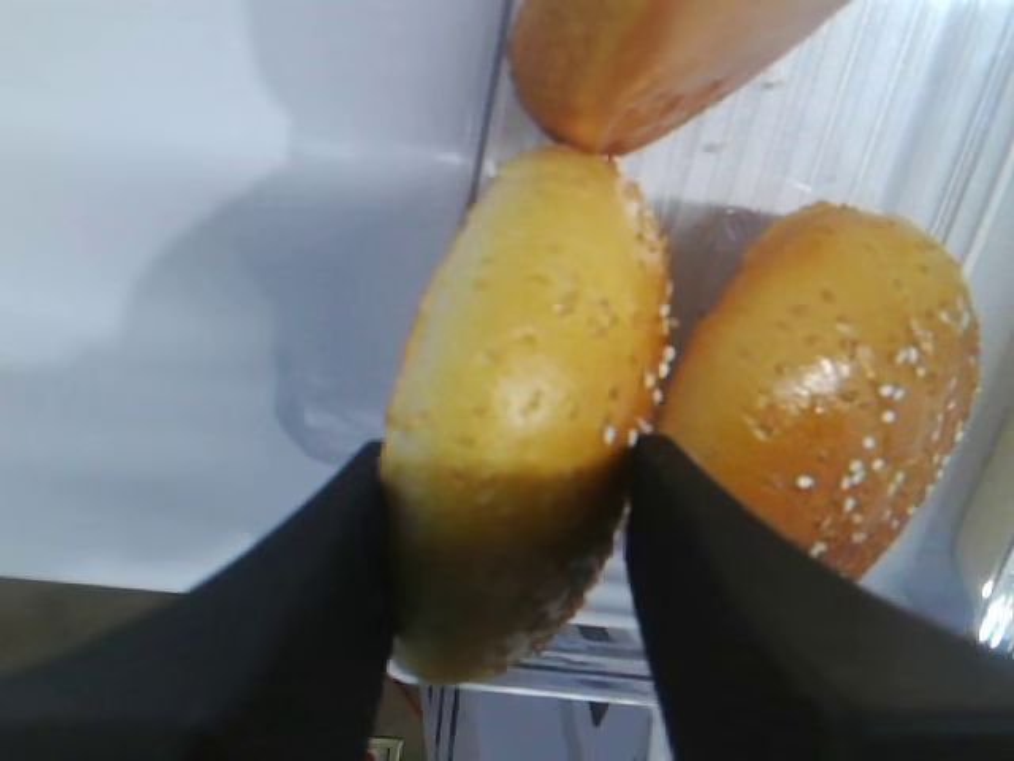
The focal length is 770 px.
physical length of the golden sesame bun (centimetres): 8
the golden sesame bun width, estimated (centimetres): 3
the golden sesame bun distance from lens (centimetres): 10
